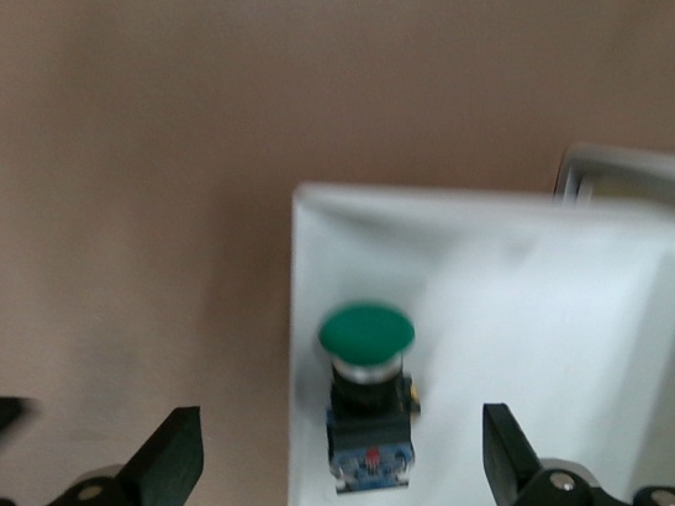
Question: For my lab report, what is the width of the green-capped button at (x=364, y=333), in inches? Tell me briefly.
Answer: The green-capped button at (x=364, y=333) is approximately 1.6 in in width.

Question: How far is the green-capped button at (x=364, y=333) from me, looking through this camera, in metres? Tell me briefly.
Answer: The distance between the lens and the green-capped button at (x=364, y=333) is 0.211 m.

